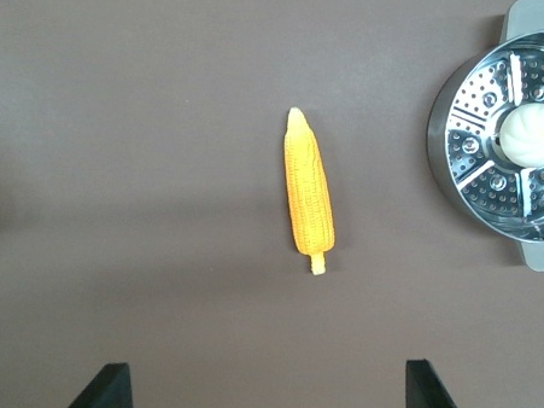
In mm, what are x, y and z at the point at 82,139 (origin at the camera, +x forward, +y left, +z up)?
(603, 239, 82)

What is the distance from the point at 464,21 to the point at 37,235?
0.605 meters

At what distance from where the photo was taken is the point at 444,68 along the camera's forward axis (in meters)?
0.559

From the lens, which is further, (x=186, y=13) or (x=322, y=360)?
(x=322, y=360)

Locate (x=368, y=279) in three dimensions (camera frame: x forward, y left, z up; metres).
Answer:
(0.606, -0.127, -0.099)

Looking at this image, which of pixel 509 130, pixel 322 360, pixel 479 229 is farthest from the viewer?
pixel 322 360

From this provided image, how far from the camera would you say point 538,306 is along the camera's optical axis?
596 mm

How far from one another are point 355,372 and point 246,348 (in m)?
0.150

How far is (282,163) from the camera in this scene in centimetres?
59.0

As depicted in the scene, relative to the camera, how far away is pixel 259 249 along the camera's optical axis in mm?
610

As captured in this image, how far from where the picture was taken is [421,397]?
0.126 meters

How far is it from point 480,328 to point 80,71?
613 mm

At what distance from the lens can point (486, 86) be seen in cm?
55.8

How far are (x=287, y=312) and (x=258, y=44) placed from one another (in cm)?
34.4

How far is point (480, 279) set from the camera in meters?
0.596

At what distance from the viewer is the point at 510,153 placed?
0.545 m

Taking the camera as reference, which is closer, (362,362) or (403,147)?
(403,147)

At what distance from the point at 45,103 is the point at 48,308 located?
26.9 centimetres

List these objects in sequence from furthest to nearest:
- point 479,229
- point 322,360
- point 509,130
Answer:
point 322,360
point 479,229
point 509,130

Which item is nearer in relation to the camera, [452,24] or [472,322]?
[452,24]

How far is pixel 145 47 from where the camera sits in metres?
0.580

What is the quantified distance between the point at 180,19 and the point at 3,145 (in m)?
0.277

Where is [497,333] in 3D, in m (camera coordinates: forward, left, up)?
(0.606, -0.302, -0.174)
